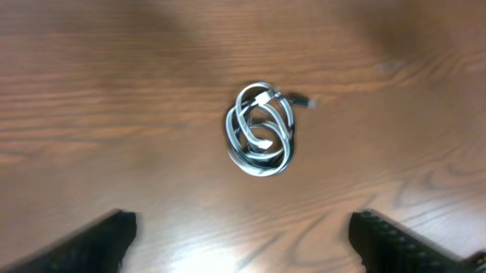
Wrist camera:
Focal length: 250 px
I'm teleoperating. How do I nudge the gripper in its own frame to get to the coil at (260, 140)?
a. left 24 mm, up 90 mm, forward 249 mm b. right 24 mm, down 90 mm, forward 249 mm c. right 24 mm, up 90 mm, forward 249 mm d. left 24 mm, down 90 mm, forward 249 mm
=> b
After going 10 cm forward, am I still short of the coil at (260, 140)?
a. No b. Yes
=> b
